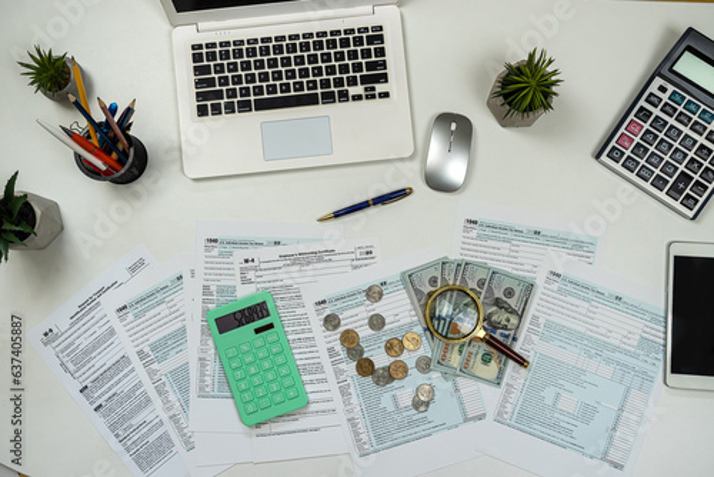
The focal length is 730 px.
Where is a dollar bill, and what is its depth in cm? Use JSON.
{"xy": [499, 324], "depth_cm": 101.9}
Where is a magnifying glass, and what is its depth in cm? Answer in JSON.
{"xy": [463, 320], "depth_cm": 101.6}
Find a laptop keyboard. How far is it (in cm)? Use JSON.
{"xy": [290, 70], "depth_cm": 101.3}
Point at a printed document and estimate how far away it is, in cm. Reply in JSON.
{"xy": [300, 336], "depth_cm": 102.0}
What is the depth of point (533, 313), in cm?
101.9
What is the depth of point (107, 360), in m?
1.01
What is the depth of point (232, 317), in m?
1.01
